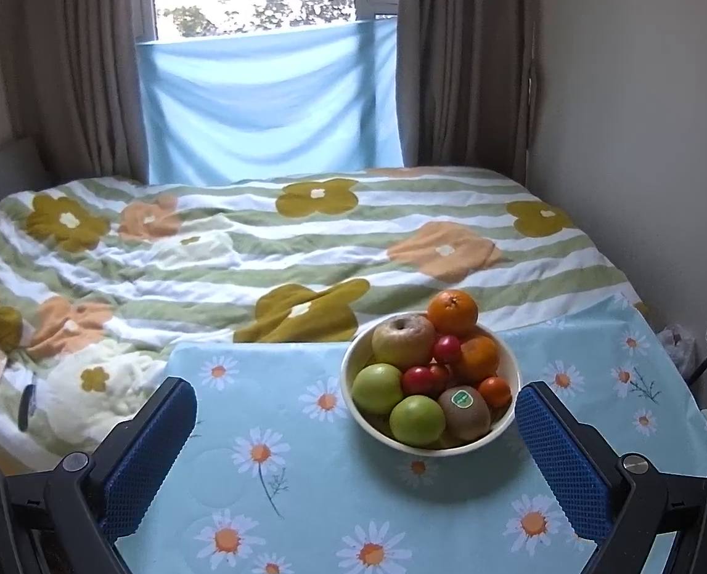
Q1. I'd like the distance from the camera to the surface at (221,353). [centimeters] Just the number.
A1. 47.3

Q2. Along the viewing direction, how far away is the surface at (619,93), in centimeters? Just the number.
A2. 83.3

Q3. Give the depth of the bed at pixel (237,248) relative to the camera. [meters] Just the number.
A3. 0.997

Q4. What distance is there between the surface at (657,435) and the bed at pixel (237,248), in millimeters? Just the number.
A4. 1000

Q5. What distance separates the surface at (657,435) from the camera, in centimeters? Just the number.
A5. 32.1

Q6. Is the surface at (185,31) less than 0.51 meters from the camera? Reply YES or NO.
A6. NO.

